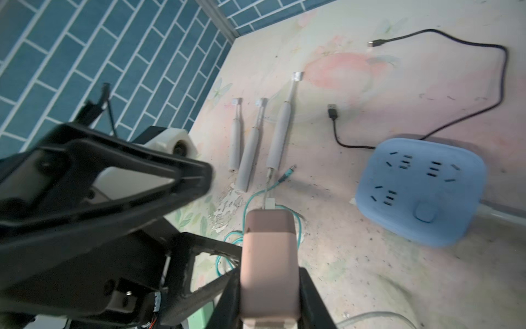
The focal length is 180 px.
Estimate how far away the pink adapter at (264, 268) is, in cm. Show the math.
Real size ≈ 2.4 cm
Opposite edges: (240, 269), (298, 268)
Size in the image = √((298 − 240)² + (269 − 268)²) = 58 px
Depth = focal length × real size ÷ size in the image = 180 × 2.4 ÷ 58 = 7.4 cm
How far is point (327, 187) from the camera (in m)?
0.28
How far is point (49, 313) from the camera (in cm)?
8.3
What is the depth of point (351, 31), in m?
0.36
